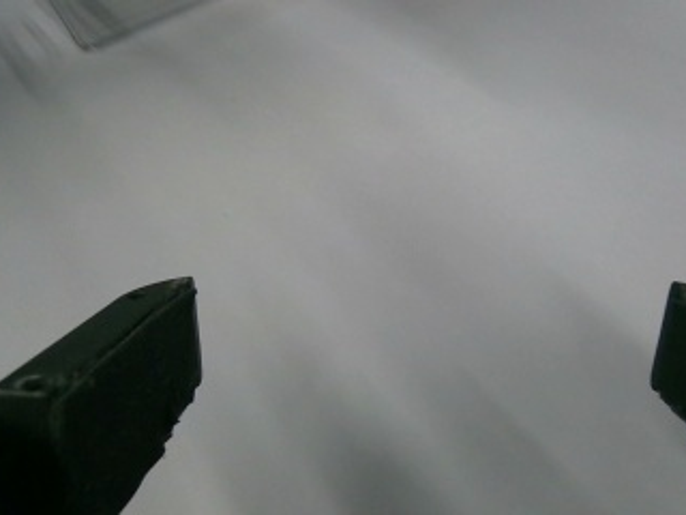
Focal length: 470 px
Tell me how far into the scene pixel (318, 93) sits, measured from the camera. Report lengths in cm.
Around 22.5 centimetres

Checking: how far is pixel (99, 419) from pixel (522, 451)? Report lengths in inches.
Around 4.0 inches

